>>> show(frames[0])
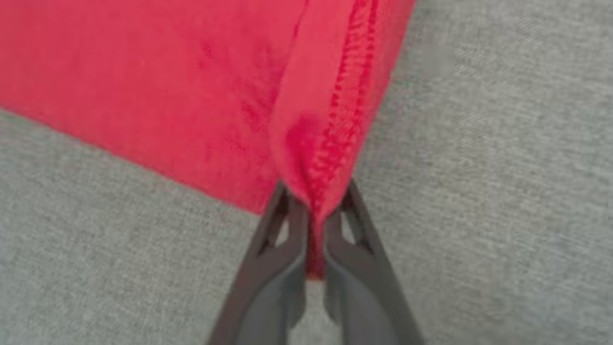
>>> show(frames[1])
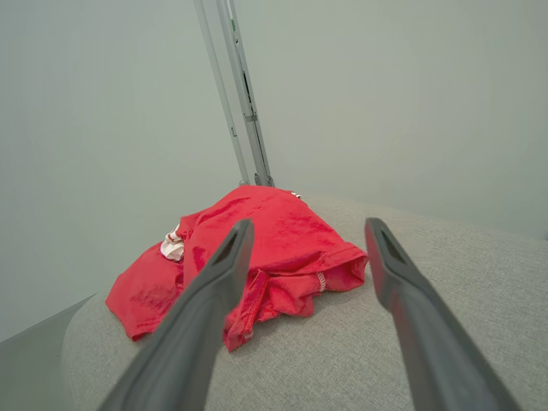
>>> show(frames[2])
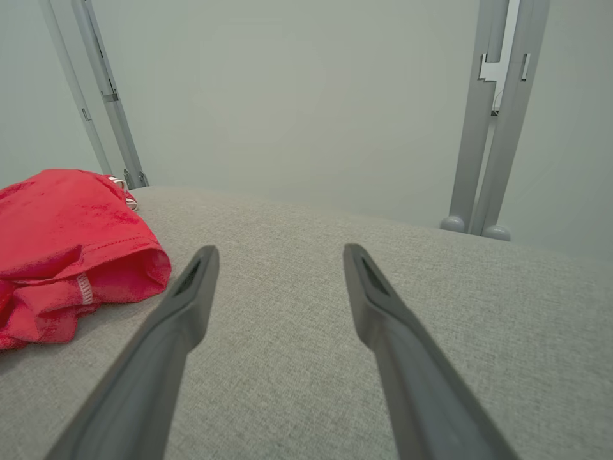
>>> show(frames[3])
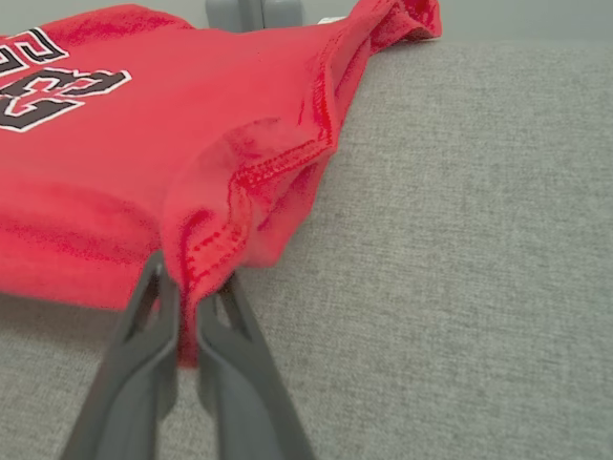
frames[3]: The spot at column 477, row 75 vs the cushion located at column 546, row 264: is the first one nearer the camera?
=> nope
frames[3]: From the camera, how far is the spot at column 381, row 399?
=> 0.171 m
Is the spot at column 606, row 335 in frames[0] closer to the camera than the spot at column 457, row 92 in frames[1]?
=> yep
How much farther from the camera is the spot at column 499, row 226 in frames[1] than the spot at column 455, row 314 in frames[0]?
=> 0.479 m
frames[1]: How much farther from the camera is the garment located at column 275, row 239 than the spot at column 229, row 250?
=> 0.269 m
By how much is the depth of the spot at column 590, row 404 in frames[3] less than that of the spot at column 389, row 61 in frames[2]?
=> 0.367 m
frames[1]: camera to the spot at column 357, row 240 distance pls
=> 0.389 m
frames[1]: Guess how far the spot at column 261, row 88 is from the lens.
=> 1.069 m
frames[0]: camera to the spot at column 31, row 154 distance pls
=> 0.154 m
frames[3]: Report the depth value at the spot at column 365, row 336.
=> 0.184 m
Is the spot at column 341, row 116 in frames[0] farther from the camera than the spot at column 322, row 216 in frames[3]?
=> nope
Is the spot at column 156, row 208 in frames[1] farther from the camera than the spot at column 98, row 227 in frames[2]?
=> yep
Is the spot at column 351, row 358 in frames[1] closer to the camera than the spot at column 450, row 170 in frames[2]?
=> yep
